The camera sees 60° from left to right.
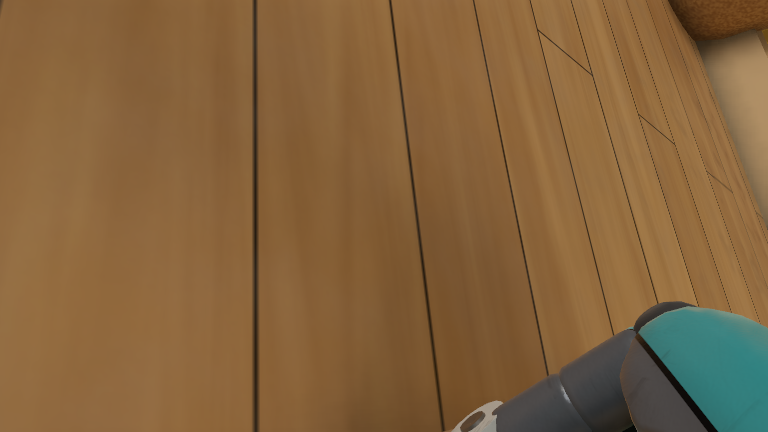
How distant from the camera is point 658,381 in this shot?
0.070 m

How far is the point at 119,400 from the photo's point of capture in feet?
0.565

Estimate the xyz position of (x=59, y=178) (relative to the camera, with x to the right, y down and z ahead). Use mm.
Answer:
(-90, -10, 183)

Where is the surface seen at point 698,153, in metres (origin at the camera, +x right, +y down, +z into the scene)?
(0.365, -0.072, 0.764)

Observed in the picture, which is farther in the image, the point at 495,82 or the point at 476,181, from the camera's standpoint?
the point at 495,82

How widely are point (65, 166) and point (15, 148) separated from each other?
13 millimetres

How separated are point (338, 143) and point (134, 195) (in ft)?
0.335

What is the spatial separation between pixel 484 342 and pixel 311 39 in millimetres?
158

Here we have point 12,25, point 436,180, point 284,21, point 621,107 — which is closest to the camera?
point 12,25

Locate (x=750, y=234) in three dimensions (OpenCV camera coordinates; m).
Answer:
(0.447, 0.023, 0.805)

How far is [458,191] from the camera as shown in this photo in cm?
33.8

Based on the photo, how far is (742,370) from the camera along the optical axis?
0.211 feet

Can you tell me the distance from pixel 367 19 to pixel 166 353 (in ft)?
0.692

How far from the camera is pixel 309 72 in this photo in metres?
0.284

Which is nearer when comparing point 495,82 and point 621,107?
point 495,82

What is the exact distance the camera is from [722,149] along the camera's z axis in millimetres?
875

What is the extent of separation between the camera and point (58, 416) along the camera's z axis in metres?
0.160

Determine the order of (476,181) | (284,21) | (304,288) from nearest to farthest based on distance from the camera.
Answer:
(304,288)
(284,21)
(476,181)

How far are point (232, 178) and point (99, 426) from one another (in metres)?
0.094

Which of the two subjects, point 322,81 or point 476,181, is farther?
point 476,181

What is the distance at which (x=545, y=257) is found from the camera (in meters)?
0.381

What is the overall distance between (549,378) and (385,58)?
0.872 feet

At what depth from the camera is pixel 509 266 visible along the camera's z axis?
0.347 metres
